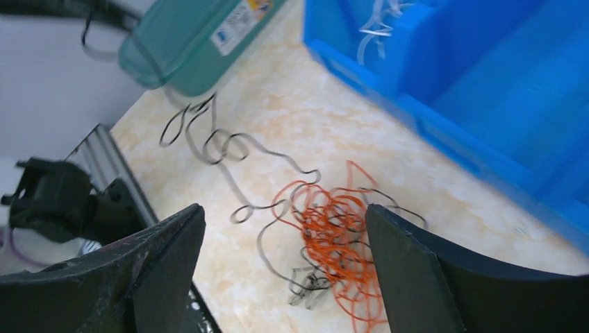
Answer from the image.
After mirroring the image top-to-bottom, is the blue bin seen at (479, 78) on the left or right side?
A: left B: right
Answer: B
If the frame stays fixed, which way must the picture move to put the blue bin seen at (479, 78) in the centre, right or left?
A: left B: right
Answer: A
